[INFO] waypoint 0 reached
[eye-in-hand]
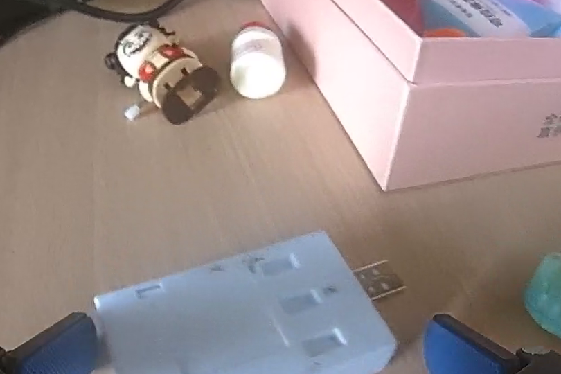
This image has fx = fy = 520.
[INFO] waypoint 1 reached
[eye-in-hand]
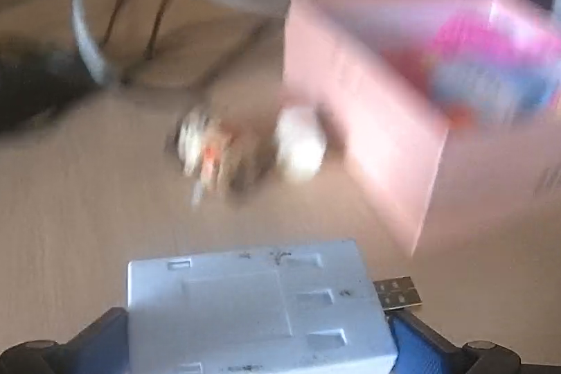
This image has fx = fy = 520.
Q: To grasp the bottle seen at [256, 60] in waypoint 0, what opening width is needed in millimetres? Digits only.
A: 26
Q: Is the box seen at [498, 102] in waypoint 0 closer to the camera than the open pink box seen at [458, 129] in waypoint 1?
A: yes
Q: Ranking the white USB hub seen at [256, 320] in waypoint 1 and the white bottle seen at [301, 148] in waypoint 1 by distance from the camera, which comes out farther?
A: white bottle
